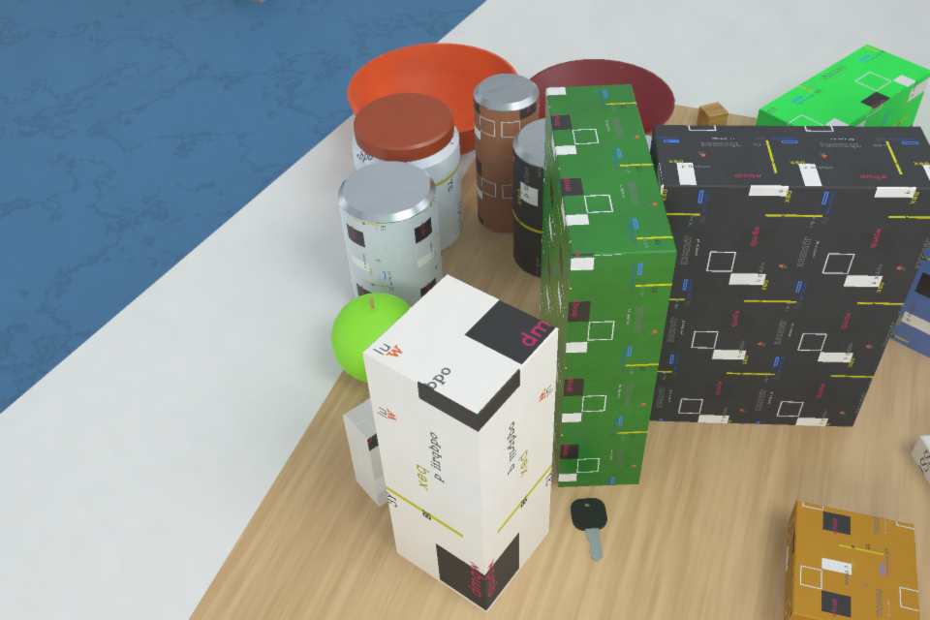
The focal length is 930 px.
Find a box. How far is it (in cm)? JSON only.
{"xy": [466, 435], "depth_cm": 45.0}
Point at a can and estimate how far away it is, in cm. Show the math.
Location: (391, 230)
Opposite edges: (345, 238), (437, 230)
Span in the image = √((437 - 345)² + (238 - 230)²) = 92 px
Real span ≈ 7.0 cm
Depth = focal length · real span / span in the image = 930 · 7.0 / 92 = 70.8 cm
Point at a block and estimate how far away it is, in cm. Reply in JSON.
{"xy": [712, 114], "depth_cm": 90.5}
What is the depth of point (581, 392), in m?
0.561
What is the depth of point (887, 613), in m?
0.532
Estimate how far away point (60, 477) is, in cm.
65.5
